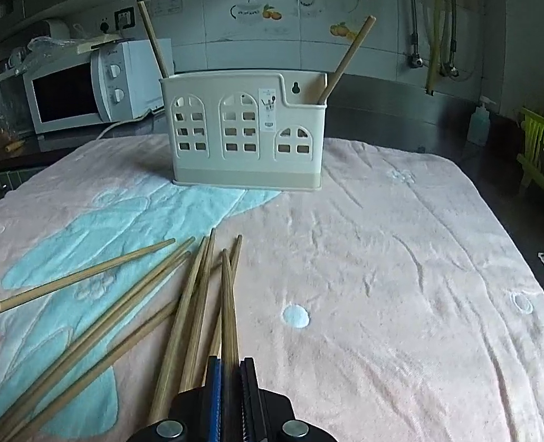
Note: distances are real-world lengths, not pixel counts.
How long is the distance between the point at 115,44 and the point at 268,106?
2.180 ft

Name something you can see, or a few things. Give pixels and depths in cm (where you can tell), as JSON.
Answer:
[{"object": "loose chopsticks", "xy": [106, 359], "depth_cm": 17.9}, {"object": "chopstick", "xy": [230, 307]}]

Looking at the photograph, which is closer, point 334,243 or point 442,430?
point 442,430

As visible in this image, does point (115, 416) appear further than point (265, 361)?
No

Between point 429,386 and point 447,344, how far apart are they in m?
0.045

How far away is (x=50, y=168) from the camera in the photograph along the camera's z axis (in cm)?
53.3

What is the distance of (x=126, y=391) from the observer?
0.164m

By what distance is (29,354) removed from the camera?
0.177 meters

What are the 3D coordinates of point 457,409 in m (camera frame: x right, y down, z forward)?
(0.124, 0.110, 0.157)

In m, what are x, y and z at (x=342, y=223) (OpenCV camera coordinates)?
(0.075, 0.001, 0.339)

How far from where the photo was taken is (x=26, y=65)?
0.767 meters

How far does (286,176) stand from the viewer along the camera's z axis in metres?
0.399

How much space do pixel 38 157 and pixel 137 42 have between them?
0.440m

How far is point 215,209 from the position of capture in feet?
1.173

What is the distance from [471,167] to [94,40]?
1150 millimetres

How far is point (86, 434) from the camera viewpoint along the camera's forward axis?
133 mm

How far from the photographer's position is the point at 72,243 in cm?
29.9
